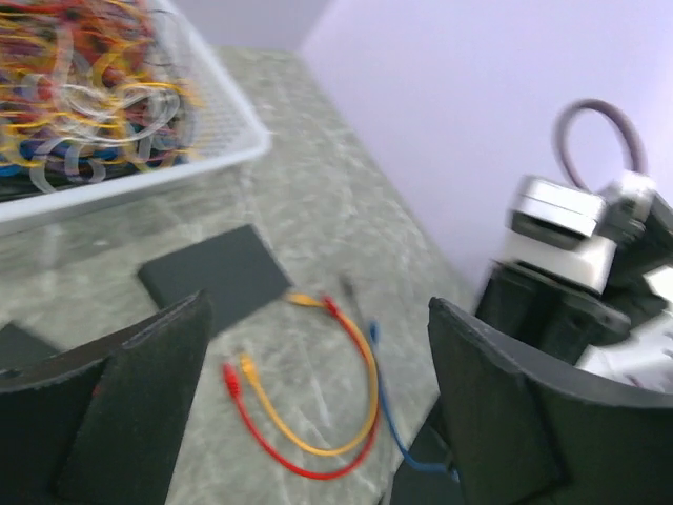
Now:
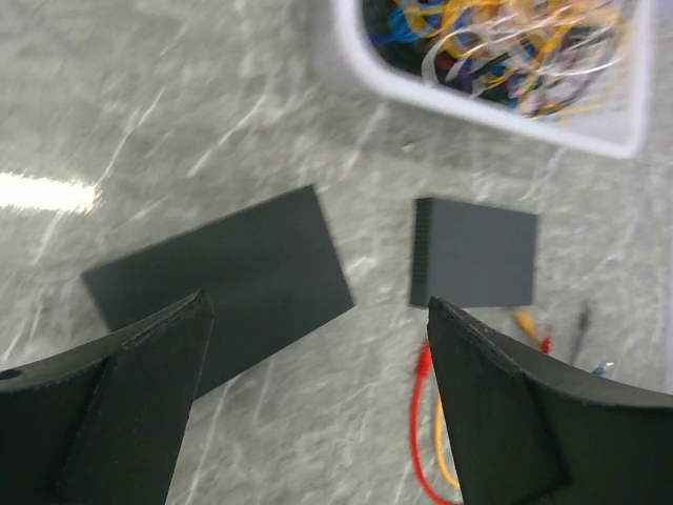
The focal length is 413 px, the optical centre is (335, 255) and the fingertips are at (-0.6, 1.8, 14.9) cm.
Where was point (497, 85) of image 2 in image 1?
[123, 161]
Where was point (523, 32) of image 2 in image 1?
[97, 124]
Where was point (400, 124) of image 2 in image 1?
[82, 229]
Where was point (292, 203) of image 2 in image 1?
out of view
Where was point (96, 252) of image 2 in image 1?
out of view
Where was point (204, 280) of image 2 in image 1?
out of view
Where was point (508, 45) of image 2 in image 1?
[96, 137]
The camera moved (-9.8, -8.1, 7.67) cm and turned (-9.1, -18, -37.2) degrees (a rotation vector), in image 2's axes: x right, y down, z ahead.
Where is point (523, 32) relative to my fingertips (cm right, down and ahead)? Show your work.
Match in image 1: (97, 124)
Lens distortion: small
Without the rotation = (97, 124) rotated by (9.1, 18, 37.2) degrees = (369, -14)
Shift in x = 369 - 523 = -154 px
Pixels from centre = 369 - 335 = 34 px
Depth = (focal length * move right - pixels from centre * move ahead) / shift = (413 * (-9.8) - 34 * 7.67) / (-154) = (-4047.4 - 260.78) / (-154) = -4308.18 / (-154) = 28.0 cm
Right of the camera ≈ 12.9 cm
Down from the camera ≈ -15.3 cm
Offset = (right, down, depth) - fingertips = (12.9, -15.3, 28.0) - (-0.6, 1.8, 14.9) = (13.5, -17.1, 13.1) cm
Between the fingers? no
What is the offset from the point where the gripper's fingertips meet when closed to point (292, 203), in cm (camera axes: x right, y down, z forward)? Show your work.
Match in image 1: out of view, so can't triangulate
Depth by eye ≈ 28.8 cm
Right of the camera = (x - centre x) * depth / focal length = (292 - 335) * 28.8 / 413 = -3.0 cm
Down from the camera = (y - centre y) * depth / focal length = (203 - 255) * 28.8 / 413 = -3.6 cm
Offset = (right, down, depth) - fingertips = (-3.0, -3.6, 28.8) - (-0.6, 1.8, 14.9) = (-2.4, -5.4, 13.9) cm
Between the fingers? no
